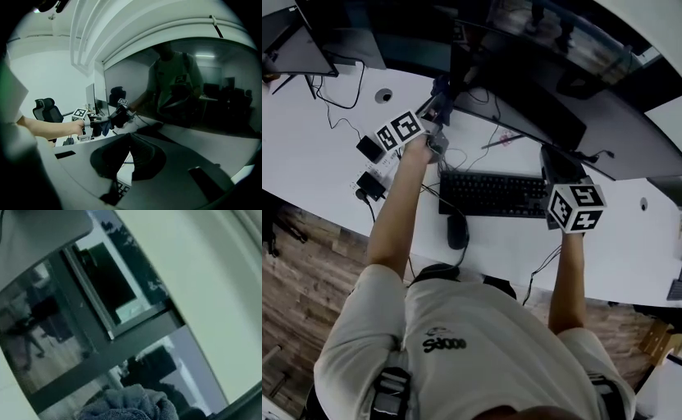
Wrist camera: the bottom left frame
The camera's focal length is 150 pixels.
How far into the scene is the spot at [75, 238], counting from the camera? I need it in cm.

Approx. 26 cm.

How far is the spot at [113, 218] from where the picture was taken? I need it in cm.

Approx. 66 cm.

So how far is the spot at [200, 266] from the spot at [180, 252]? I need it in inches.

Approx. 4 in.

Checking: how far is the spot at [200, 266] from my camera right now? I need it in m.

Approx. 0.58 m.

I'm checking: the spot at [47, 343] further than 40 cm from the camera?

Yes.

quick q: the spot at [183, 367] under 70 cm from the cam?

Yes.

